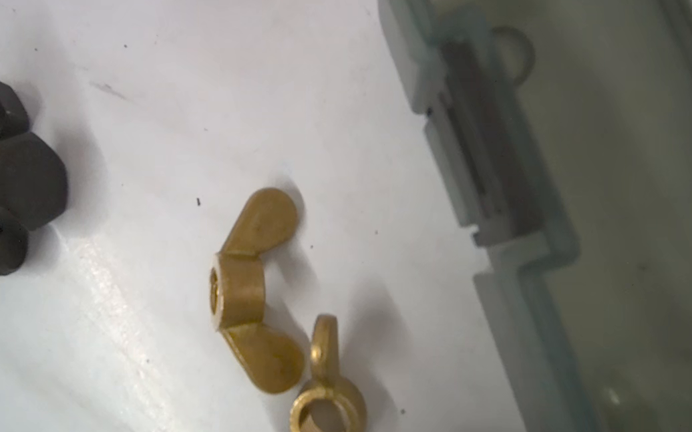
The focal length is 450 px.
Question: From where this photo was taken, how far away is the point at [452, 316], in centimetres? Answer in JSON.
Answer: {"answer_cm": 11.4}

Question: Camera-to-point at [200, 316] range, in centimetres? Answer in JSON.
Answer: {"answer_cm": 11.9}

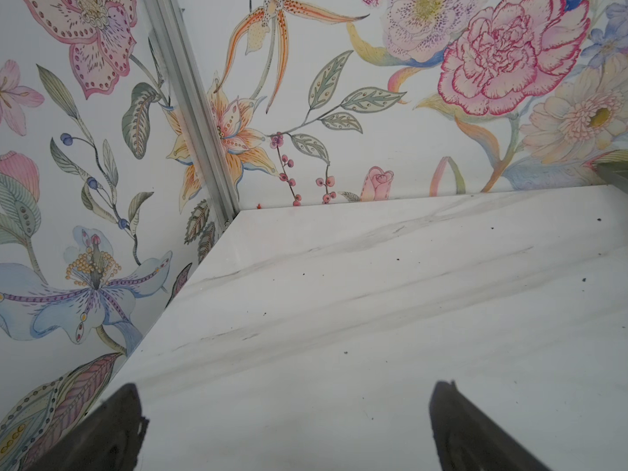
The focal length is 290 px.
Question: From where this photo was taken, how far away is the point at [58, 30], in centimetres? Answer in JSON.
Answer: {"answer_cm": 27.0}

Question: Camera-to-point at [470, 178] range, in centimetres? Answer in JSON.
Answer: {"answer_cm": 45.9}

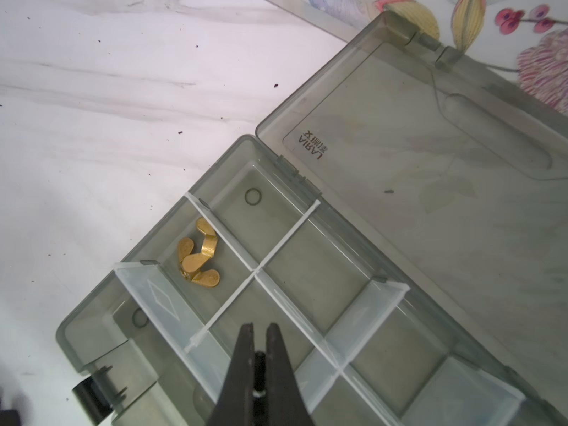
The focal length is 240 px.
Question: From where this photo was taken, how far away is the point at [228, 99], in centimetres? Answer in JSON.
Answer: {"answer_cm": 24.0}

Question: Camera-to-point at [244, 24] range, in centimetres? Answer in JSON.
Answer: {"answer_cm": 25.8}

